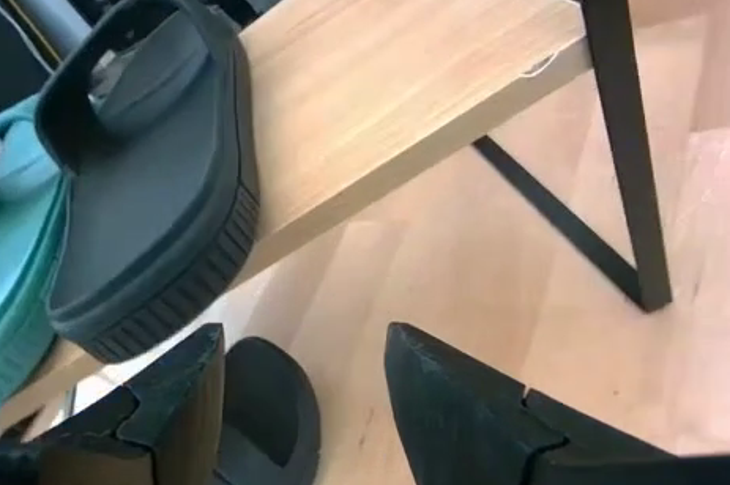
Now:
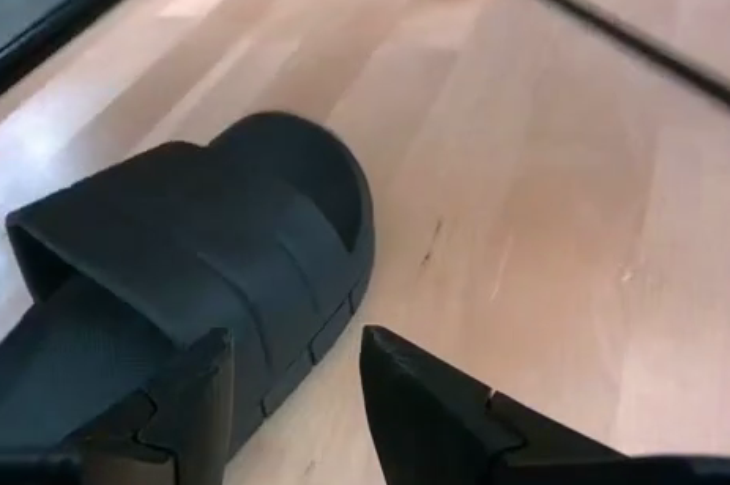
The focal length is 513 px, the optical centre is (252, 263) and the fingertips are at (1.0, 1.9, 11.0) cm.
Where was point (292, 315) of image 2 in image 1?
out of view
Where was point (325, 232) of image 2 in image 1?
[262, 460]
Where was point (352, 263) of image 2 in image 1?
[288, 473]
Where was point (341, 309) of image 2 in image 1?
out of view
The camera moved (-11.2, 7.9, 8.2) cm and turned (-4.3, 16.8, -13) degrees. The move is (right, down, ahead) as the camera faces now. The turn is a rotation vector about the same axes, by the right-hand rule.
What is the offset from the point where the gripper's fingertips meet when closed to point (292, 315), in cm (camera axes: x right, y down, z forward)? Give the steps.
Same point in image 1: out of view, so can't triangulate
Estimated depth ≈ 15.1 cm
Right of the camera = (x − centre x) × depth ÷ focal length = (292 − 252) × 15.1 ÷ 513 = 1.2 cm
Down from the camera = (y − centre y) × depth ÷ focal length = (315 − 263) × 15.1 ÷ 513 = 1.5 cm
From the fingertips = (right, down, depth) − fingertips = (1.2, 1.5, 15.1) − (1.0, 1.9, 11.0) = (0.2, -0.4, 4.1) cm
Is that point where the fingertips would close? no
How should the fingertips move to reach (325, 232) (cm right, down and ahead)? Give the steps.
Same point in image 1: (262, 460)
Lens distortion: small
With the camera's turn undone = (262, 460) rotated by (4.3, -16.8, 13) degrees = (69, 406)
Parallax in x = 69 − 325 = -256 px
Pixels from centre = 69 − 252 = -183 px
Depth = (focal length × move right − pixels from centre × move ahead) ÷ parallax = (513 × (-11.2) − (-183) × 8.2) ÷ (-256) = (-5745.6 − (-1500.6)) ÷ (-256) = -4245 ÷ (-256) = 16.6 cm
Right of the camera = (x − centre x) × depth ÷ focal length = (325 − 252) × 16.6 ÷ 513 = 2.4 cm
Down from the camera = (y − centre y) × depth ÷ focal length = (232 − 263) × 16.6 ÷ 513 = -1.0 cm
From the fingertips = (right, down, depth) − fingertips = (2.4, -1.0, 16.6) − (1.0, 1.9, 11.0) = (1.4, -2.9, 5.6) cm
Is that point where the fingertips would close? no
